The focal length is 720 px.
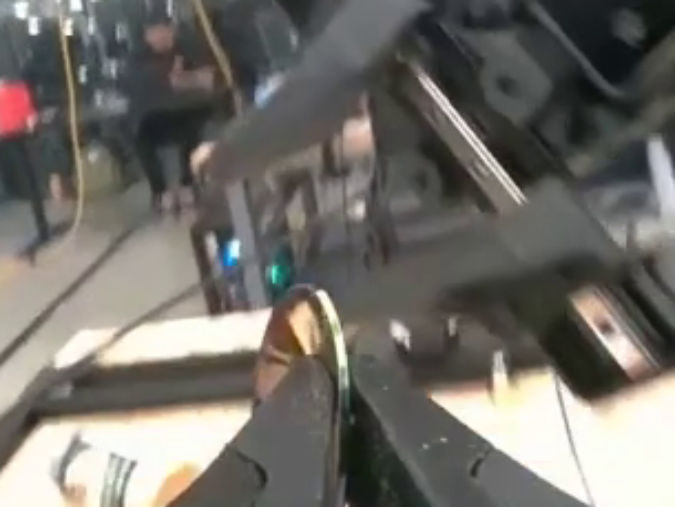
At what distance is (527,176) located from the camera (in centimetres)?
21.8

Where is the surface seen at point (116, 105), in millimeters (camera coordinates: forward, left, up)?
(4353, 1377, 919)

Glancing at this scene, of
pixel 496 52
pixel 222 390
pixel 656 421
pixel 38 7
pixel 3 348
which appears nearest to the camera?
pixel 496 52

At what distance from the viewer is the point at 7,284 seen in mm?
4049

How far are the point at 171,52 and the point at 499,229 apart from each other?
14.297 feet

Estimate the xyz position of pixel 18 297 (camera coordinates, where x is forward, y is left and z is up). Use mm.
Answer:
(3810, 1760, -244)

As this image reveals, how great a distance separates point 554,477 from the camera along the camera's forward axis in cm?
47.4

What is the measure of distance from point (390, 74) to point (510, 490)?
0.176 m

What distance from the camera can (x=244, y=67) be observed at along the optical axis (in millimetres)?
4020

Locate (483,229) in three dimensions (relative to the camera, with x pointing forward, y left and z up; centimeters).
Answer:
(19.6, -3.8, 0.6)

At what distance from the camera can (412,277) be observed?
188 millimetres

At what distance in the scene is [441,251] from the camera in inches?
7.54

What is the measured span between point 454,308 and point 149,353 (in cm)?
59.0

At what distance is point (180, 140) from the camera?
415.0 centimetres

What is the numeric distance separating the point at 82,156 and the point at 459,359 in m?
4.285

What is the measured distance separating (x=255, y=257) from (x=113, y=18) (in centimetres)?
277.3

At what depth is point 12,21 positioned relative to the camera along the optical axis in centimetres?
422.7

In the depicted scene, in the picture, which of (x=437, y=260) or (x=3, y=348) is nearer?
(x=437, y=260)

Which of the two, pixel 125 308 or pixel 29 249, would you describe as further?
pixel 29 249

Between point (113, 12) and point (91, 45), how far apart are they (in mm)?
245

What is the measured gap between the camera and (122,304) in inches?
136.37

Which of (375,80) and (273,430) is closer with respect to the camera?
(273,430)

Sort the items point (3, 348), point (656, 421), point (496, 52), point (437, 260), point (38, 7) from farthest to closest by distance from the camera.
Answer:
point (38, 7)
point (3, 348)
point (656, 421)
point (496, 52)
point (437, 260)
